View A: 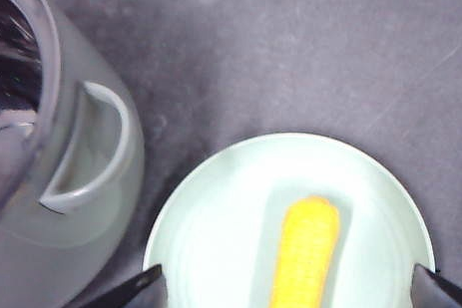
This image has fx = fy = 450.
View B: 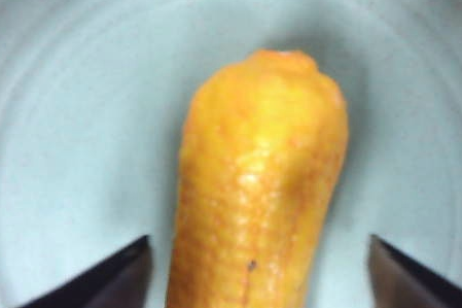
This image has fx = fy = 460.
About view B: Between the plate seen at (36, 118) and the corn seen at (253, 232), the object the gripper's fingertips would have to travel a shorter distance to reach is the corn.
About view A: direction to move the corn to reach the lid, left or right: left
